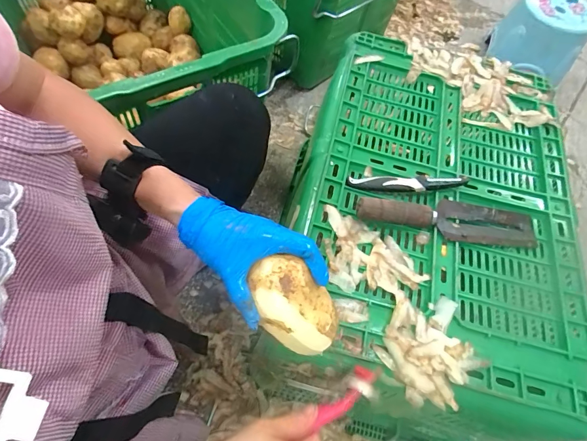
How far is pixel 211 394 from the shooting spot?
2.206 feet

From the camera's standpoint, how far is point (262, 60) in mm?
618

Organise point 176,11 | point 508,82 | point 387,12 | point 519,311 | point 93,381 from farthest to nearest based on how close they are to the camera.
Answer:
point 387,12 → point 176,11 → point 508,82 → point 519,311 → point 93,381

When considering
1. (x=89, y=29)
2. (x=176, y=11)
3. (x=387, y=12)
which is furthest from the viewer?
(x=387, y=12)

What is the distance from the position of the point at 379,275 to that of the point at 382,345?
0.084 metres

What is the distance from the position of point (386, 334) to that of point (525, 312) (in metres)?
0.183

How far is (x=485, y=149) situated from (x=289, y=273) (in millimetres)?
419

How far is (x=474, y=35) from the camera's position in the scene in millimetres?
1256

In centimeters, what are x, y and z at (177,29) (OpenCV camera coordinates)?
(-29.4, -48.6, 92.8)

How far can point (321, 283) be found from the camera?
13.94 inches

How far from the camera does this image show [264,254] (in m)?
0.346

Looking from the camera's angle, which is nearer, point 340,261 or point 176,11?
point 340,261

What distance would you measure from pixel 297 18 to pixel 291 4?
37mm

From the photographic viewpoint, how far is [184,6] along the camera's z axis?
919mm

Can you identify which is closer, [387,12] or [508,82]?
[508,82]

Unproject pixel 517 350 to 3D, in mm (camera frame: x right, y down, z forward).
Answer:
(255, 148, 417)

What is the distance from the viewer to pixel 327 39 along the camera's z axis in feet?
2.980

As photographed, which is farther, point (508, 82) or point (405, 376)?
point (508, 82)

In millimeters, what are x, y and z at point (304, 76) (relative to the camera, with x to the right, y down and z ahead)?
(33, -411, 1042)

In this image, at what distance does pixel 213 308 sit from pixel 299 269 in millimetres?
463

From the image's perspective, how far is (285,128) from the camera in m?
0.992

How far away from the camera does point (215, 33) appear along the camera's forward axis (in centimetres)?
86.5

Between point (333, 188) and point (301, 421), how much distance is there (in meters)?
0.286
